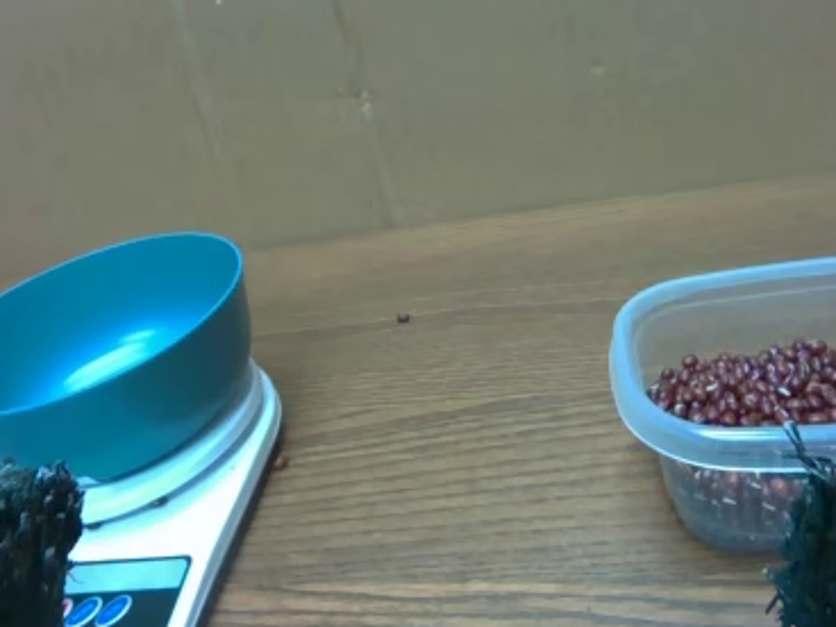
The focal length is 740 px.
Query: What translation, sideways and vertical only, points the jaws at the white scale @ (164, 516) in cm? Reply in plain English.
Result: Needs 13.1 cm left and 19.2 cm down to point at the white scale.
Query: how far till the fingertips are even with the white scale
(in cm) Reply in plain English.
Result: Approx. 18.8 cm.
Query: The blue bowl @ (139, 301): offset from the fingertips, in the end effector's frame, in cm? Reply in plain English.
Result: In the end effector's own frame, reaching the blue bowl @ (139, 301) takes a move of 18.9 cm left, 15.3 cm down and 32.7 cm forward.
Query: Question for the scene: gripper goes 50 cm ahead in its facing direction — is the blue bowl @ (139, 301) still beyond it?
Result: Nope
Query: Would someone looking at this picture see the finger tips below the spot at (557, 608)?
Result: Nope.
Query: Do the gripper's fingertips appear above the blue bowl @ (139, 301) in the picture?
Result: Nope.
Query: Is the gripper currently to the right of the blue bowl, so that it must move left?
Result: Yep
